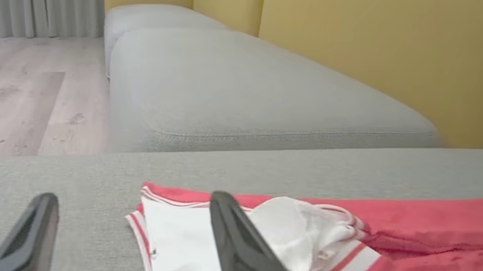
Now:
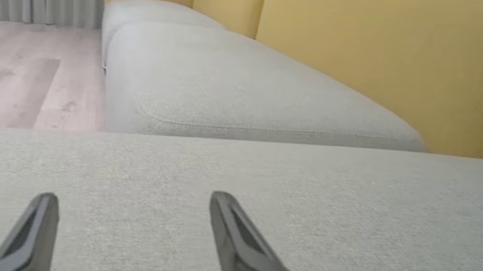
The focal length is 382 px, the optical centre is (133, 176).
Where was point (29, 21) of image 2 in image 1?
[32, 35]
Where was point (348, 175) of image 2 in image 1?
[359, 184]
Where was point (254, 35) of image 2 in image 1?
[256, 32]
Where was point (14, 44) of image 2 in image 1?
[18, 60]
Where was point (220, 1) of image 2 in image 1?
[220, 0]
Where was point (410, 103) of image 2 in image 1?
[423, 93]
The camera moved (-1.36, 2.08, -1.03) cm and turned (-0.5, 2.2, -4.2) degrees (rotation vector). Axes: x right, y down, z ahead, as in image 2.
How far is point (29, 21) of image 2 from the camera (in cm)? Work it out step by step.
Same point in image 1: (32, 35)
Lens distortion: small
Without the rotation = (32, 35) rotated by (0.5, -2.2, 4.2) degrees = (27, 22)
Shift in x = 27 - 29 = -2 px, too small to triangulate
Depth ≈ 347.9 cm
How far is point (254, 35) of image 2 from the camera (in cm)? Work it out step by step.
Same point in image 1: (256, 32)
Lens distortion: small
Without the rotation = (256, 32) rotated by (0.5, -2.2, 4.2) degrees = (251, 39)
Shift in y = 39 - 35 = 4 px, too small to triangulate
Depth ≈ 162.5 cm
